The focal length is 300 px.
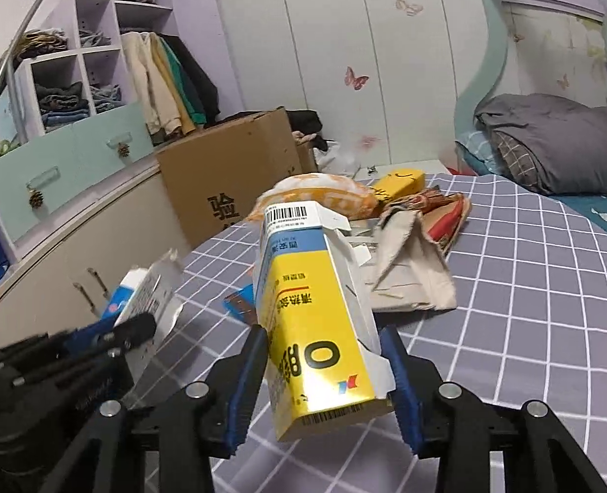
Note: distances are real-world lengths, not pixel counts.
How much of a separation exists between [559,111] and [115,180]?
1881 mm

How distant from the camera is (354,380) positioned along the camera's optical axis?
0.280 ft

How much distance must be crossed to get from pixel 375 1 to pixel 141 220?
147.1 centimetres

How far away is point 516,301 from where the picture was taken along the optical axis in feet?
0.640

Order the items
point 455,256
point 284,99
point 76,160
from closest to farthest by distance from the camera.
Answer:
point 455,256 < point 76,160 < point 284,99

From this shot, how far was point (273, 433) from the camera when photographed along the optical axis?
161mm

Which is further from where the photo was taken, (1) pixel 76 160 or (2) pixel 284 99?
(2) pixel 284 99

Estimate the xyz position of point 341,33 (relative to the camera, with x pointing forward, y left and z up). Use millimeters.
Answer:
(1265, -170, 1084)

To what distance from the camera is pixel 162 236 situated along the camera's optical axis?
1080 mm

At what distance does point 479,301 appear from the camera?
0.689ft

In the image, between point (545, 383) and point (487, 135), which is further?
point (487, 135)

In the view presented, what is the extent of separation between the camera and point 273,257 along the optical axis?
117mm

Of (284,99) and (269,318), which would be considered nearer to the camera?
(269,318)

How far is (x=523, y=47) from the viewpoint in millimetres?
1028

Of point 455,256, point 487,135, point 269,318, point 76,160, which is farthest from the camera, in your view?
point 487,135

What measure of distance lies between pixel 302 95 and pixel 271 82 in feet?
0.610

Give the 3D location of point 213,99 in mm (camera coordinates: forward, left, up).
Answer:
(1306, 444, 707)

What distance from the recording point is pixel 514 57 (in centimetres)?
108.4

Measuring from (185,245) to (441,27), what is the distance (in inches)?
63.54

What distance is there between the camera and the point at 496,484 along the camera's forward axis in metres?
0.094

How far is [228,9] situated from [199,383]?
5.987 feet

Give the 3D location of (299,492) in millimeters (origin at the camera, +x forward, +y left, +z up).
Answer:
(124, 5, -131)

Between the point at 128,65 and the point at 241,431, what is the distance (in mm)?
1429
